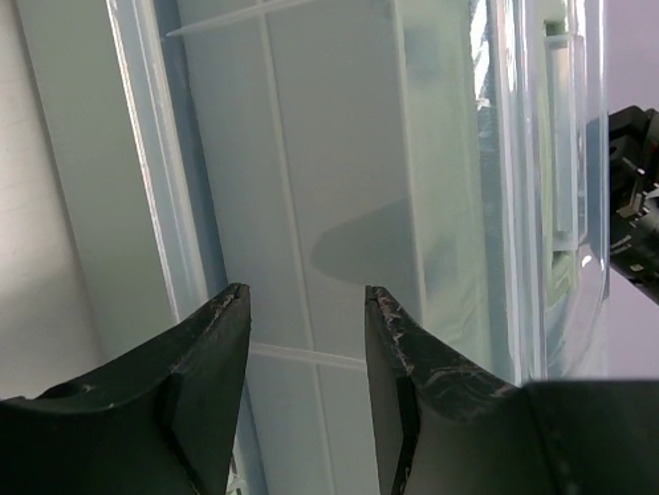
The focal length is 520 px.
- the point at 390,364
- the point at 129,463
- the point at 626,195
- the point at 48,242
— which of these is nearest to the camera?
the point at 129,463

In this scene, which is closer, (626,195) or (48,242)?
(48,242)

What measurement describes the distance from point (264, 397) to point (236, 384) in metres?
0.07

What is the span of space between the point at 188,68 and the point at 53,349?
166mm

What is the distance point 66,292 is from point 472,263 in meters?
0.20

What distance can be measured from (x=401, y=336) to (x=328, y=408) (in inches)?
3.49

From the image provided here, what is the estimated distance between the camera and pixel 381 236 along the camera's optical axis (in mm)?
153

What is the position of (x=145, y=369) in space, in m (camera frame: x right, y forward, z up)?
(-0.030, 0.085, -0.020)

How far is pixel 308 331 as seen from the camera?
0.17 m

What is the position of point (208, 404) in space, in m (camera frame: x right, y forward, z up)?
(-0.023, 0.097, -0.029)

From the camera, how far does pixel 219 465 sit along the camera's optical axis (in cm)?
10.7

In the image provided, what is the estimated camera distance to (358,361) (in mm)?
167

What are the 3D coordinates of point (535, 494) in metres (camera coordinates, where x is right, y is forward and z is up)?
(0.014, 0.036, -0.017)

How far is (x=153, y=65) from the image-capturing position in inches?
6.29

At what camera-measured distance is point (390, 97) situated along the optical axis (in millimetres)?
140

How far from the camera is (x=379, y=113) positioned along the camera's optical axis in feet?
0.47

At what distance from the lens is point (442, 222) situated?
0.15 meters

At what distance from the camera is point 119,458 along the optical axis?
5.7cm

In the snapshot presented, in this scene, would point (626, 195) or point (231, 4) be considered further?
point (626, 195)

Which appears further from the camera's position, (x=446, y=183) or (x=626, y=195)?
(x=626, y=195)

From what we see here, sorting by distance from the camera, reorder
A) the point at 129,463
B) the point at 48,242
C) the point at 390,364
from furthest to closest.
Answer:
the point at 48,242
the point at 390,364
the point at 129,463

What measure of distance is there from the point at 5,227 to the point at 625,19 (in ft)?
2.04

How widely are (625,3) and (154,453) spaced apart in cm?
66.3
